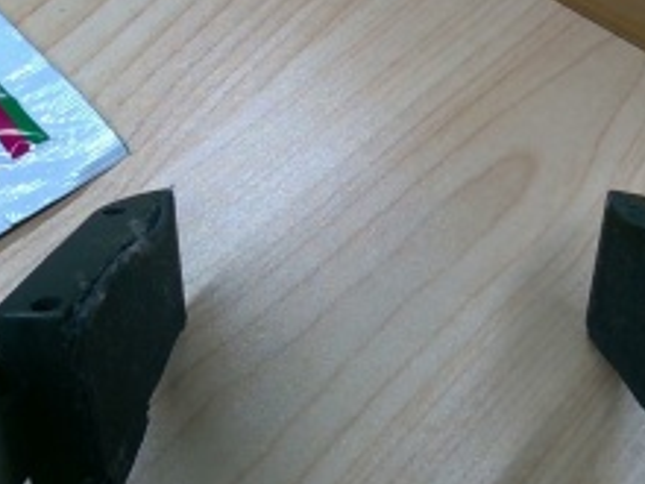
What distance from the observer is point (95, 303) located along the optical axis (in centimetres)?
6.6

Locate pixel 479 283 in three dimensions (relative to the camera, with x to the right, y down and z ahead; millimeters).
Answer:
(26, 7, 105)

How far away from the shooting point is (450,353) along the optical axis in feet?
0.33

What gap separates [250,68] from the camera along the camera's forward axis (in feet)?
0.42

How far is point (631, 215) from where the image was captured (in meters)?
0.08

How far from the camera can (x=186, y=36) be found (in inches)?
5.16

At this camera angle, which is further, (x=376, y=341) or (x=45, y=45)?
(x=45, y=45)

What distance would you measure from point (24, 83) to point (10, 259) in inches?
1.35

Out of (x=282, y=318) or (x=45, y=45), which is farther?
(x=45, y=45)

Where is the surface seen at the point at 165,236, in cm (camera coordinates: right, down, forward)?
(-2.1, -0.1, 8.6)

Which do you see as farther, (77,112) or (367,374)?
(77,112)

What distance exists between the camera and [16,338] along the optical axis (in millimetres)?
62

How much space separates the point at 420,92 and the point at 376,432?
6.5 cm

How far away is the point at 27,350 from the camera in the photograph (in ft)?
0.20

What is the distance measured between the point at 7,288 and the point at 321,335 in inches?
2.09

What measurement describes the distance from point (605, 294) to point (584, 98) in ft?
0.16

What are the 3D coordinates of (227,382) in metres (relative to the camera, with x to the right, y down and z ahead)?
(-0.015, 0.022, 0.099)

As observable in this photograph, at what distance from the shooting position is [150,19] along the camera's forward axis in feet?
0.44

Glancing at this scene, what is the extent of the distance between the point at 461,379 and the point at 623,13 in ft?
0.27

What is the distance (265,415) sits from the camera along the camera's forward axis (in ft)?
0.32

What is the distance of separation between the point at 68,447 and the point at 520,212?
8.0cm
